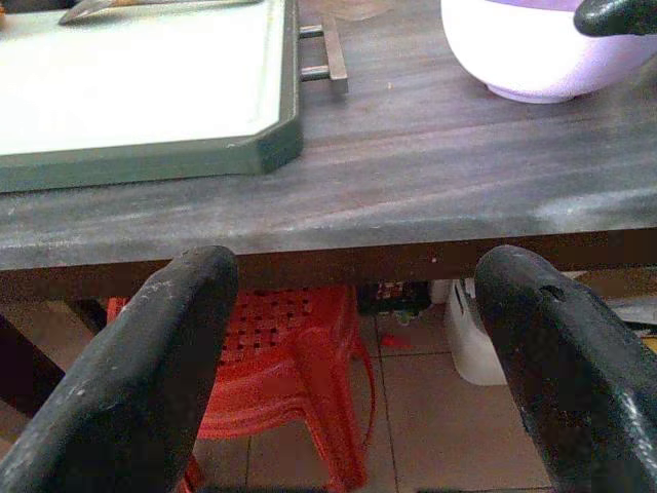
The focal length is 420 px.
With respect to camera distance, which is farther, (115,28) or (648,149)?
(115,28)

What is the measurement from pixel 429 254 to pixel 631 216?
96mm

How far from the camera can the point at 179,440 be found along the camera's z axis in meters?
0.069

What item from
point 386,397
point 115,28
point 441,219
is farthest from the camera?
point 386,397

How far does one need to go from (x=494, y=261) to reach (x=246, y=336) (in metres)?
0.398

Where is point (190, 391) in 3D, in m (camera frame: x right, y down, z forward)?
(-0.025, 0.025, 0.073)

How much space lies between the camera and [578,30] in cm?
18.4

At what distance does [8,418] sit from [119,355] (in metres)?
0.483

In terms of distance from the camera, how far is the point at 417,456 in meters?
0.797

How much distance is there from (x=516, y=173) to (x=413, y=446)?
29.02 inches

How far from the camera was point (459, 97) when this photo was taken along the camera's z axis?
0.270 m

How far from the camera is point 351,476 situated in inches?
27.83

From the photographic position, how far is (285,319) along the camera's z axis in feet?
1.541

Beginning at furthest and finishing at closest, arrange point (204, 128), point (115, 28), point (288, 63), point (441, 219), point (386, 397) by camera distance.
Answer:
point (386, 397) → point (115, 28) → point (288, 63) → point (204, 128) → point (441, 219)

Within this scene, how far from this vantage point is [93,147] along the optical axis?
8.36 inches

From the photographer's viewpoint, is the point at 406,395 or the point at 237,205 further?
the point at 406,395

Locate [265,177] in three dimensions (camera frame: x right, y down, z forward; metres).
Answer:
(-0.034, -0.038, 0.219)

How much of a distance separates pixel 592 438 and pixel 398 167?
0.173m

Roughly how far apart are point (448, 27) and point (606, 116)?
10.8 cm

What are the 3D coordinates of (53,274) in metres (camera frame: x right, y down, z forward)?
(-0.137, 0.012, 0.204)

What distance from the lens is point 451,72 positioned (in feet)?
0.972

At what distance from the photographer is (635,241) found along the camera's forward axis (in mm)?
204

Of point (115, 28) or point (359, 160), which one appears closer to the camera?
point (359, 160)
